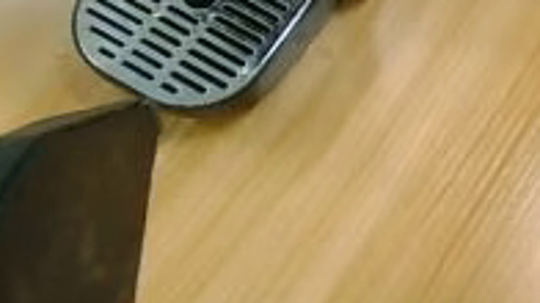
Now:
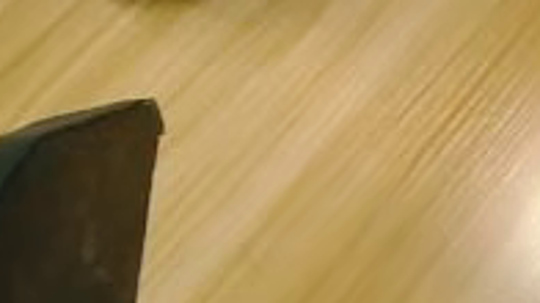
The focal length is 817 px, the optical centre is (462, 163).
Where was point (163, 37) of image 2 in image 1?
[198, 168]
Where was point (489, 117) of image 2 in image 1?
[509, 208]
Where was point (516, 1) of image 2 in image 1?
[523, 92]
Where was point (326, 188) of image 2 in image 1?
[363, 295]
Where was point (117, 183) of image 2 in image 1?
on the gripper
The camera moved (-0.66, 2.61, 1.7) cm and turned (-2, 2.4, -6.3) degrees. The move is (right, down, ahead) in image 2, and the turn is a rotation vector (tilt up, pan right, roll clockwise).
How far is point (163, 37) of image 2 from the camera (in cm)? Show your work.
In image 1: (198, 168)
Lens distortion: small
Corrected for the turn = (198, 168) rotated by (2, -2.4, 6.3) degrees = (162, 108)
Shift in y = 108 − 37 = 71 px
Pixels from centre = 108 − 163 = -55 px
Depth = (focal length × move down − pixels from centre × move ahead) / shift = (817 × 2.61 − (-55) × 1.7) / 71 = (2132.37 − (-93.5)) / 71 = 2225.87 / 71 = 31.4 cm
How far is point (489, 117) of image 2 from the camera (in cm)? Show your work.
In image 1: (509, 208)
Lens distortion: small
Corrected for the turn = (509, 208) rotated by (2, -2.4, 6.3) degrees = (471, 182)
Shift in y = 182 − 117 = 65 px
Pixels from centre = 182 − 163 = 19 px
Depth = (focal length × move down − pixels from centre × move ahead) / shift = (817 × 2.61 − 19 × 1.7) / 65 = (2132.37 − 32.3) / 65 = 2100.07 / 65 = 32.3 cm
